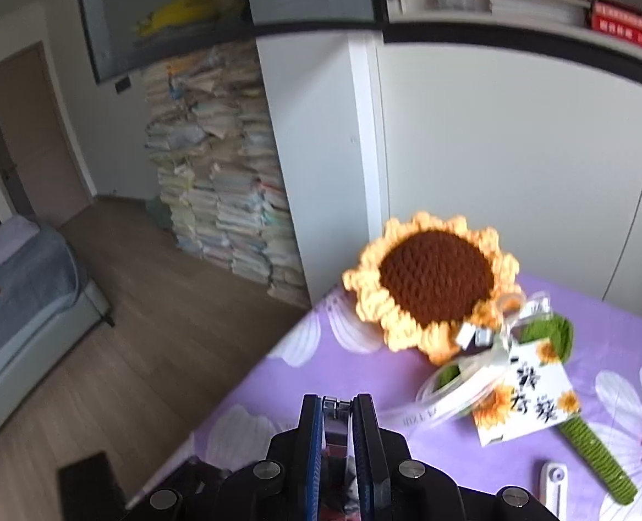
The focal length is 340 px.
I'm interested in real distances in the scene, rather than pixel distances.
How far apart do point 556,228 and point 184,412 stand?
3.513 feet

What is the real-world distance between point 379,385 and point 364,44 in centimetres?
59.3

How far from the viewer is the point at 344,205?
0.758m

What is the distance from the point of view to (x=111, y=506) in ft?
0.270

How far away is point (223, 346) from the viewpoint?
109.4 centimetres

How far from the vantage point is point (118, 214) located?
242.5 cm

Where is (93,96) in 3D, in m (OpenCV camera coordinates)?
(-1.811, -1.412, 2.054)

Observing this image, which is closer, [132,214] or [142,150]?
[142,150]

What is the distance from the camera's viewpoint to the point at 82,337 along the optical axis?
1.248 metres

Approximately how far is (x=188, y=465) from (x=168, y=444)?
0.810m

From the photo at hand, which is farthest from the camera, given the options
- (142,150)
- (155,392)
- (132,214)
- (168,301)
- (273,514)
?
(132,214)

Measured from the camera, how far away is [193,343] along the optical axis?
1.121 metres

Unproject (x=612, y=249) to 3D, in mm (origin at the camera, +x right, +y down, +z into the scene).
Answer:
(543, -49, 466)

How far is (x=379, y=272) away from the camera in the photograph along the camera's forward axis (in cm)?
38.5

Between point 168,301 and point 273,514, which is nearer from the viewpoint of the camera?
point 273,514

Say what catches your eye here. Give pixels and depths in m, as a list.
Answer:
- white correction tape [551, 484]: 0.186 m

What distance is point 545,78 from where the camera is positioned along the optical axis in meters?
0.407

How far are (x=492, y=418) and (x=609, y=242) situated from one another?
48.4 centimetres
